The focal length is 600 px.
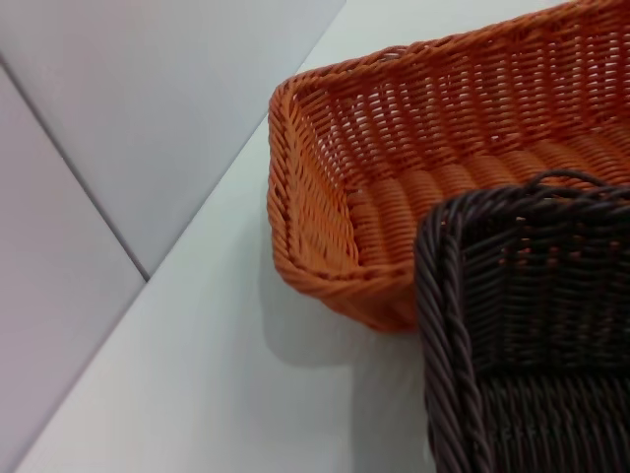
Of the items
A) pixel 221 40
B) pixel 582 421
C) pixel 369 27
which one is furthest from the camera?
pixel 369 27

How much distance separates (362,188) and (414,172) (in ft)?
0.15

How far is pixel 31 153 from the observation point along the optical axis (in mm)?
372

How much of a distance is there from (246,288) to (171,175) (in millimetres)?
124

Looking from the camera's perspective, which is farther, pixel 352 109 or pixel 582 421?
pixel 352 109

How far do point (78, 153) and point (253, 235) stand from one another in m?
0.15

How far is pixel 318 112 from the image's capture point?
476 millimetres

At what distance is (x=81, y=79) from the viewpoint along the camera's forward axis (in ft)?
1.32

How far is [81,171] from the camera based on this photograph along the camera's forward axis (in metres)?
0.41

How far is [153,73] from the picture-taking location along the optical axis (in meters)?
0.47

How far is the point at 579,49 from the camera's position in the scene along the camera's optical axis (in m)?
0.45

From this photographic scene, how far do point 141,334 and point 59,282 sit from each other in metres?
0.07

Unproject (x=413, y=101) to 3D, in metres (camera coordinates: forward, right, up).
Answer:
(0.478, 0.084, 0.109)

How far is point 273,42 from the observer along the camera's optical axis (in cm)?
62.7

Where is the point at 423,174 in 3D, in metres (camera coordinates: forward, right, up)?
(0.489, 0.094, 0.052)

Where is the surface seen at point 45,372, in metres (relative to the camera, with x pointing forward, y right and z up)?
(0.407, -0.176, -0.090)

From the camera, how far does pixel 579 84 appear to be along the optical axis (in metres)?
0.46

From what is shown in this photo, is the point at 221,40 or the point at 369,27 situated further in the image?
the point at 369,27

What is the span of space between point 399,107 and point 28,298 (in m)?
0.30

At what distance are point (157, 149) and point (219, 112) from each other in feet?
0.31

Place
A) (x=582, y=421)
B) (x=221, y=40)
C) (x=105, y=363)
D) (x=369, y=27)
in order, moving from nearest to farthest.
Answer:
(x=582, y=421) → (x=105, y=363) → (x=221, y=40) → (x=369, y=27)

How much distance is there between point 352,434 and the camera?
35.2 centimetres

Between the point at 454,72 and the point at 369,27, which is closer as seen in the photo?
the point at 454,72
